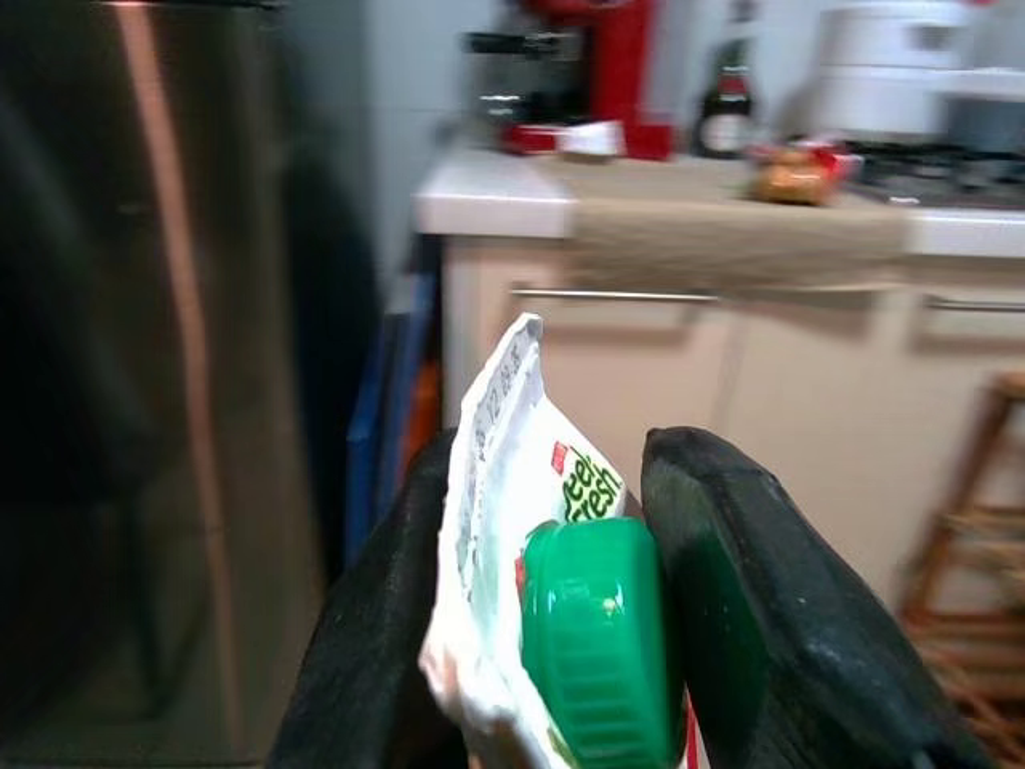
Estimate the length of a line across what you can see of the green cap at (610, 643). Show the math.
Physical span ~ 1.6 cm
Opposite edges: (522, 643), (665, 643)
Span in the image = 665 - 522 = 143 px
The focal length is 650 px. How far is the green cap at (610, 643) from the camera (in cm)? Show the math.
Distance = focal length * physical span / span in the image = 650 * 1.6 / 143 = 7.3 cm
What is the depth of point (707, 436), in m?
0.083
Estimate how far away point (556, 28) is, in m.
0.875
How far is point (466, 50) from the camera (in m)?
1.012
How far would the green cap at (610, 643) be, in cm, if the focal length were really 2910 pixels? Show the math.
Distance = focal length * physical span / span in the image = 2910 * 1.6 / 143 = 32.6 cm
